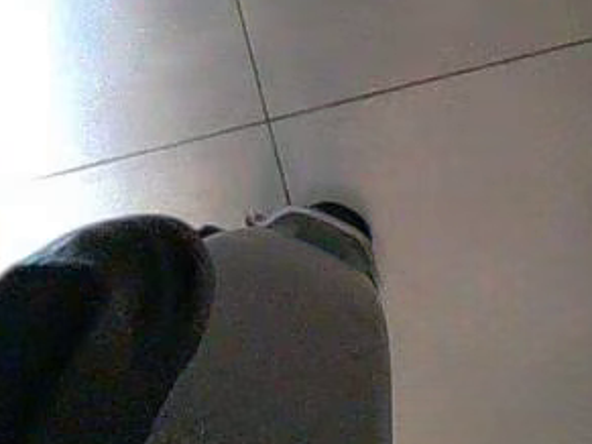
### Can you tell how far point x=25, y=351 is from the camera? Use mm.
71 mm

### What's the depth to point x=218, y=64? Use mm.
609 mm

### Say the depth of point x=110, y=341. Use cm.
7.9 cm

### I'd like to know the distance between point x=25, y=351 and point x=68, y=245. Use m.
0.018 m

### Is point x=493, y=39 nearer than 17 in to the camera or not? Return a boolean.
false

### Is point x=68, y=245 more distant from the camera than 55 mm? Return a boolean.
true

